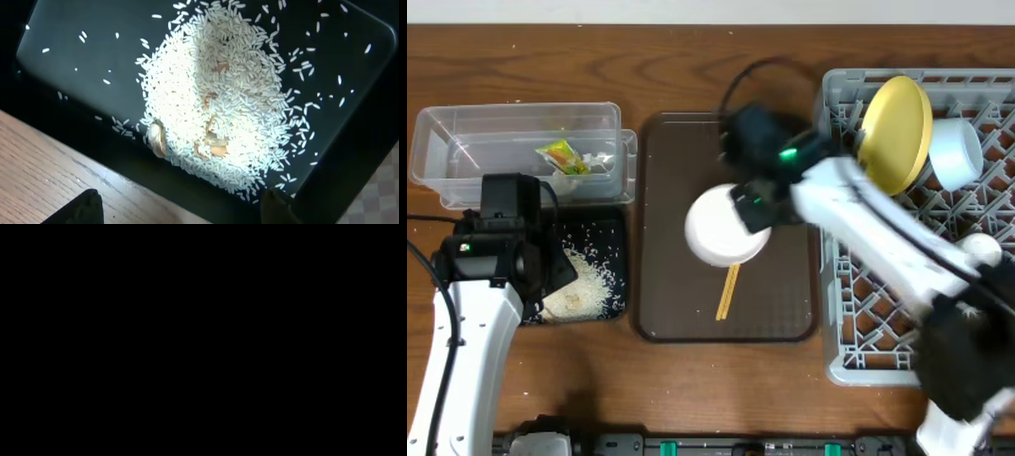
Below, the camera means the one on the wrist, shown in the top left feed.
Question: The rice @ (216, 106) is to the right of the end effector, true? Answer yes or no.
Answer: Yes.

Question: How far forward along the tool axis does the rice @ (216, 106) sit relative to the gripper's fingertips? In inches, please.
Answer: Approx. 4.4 in.

